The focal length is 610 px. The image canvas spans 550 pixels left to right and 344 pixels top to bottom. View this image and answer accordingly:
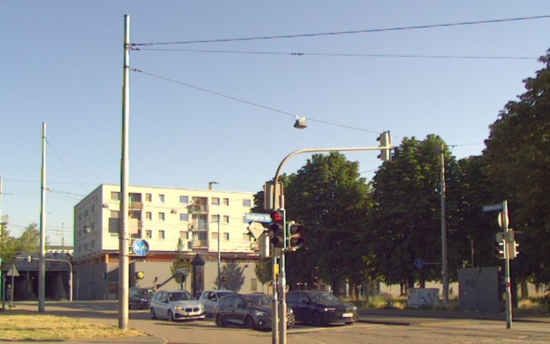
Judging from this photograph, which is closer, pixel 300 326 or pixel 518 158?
pixel 300 326

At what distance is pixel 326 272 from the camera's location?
179ft

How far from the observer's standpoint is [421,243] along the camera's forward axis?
169 ft

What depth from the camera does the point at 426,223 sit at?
5141 cm

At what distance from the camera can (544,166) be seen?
33.3 m

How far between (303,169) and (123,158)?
122 ft

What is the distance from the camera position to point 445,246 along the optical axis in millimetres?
49632

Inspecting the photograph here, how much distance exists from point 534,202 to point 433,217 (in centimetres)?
1403

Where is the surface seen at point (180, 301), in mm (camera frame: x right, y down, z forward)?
(-4749, 6294, 30352)

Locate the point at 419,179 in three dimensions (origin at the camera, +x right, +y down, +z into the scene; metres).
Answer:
(11.34, 0.59, 48.93)

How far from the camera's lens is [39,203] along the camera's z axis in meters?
33.9

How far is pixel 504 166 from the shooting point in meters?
32.8

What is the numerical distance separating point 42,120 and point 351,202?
28811 mm

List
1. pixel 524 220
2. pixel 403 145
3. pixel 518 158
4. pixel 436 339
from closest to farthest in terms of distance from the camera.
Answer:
pixel 436 339
pixel 518 158
pixel 524 220
pixel 403 145

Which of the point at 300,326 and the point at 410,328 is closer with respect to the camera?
the point at 410,328

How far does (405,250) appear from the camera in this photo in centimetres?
4999

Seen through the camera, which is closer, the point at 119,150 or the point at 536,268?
the point at 119,150

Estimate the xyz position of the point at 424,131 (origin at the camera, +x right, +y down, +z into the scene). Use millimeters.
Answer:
(12506, -3165, 52627)

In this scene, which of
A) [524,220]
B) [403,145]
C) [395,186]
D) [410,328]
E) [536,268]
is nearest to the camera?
[410,328]

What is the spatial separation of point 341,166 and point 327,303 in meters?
33.0

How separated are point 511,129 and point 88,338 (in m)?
26.4

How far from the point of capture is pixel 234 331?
60.8 feet

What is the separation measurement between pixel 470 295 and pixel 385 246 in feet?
49.8
